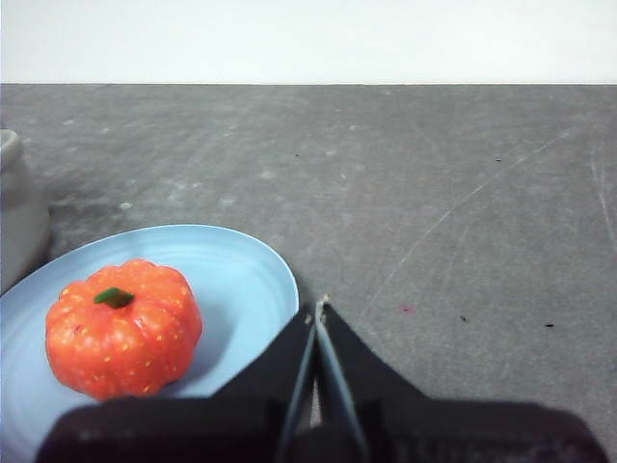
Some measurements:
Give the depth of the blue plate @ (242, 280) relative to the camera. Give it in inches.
In camera coordinates, the blue plate @ (242, 280) has a depth of 12.7 inches.

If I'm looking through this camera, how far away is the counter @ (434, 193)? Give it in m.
From where the picture was taken, the counter @ (434, 193) is about 0.420 meters away.

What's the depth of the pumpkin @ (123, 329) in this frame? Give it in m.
In camera coordinates, the pumpkin @ (123, 329) has a depth of 0.220 meters.

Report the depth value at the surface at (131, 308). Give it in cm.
The surface at (131, 308) lies at roughly 22.9 centimeters from the camera.

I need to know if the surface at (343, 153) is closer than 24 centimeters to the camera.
No.

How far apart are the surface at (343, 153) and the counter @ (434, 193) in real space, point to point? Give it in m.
The surface at (343, 153) and the counter @ (434, 193) are 0.132 meters apart.

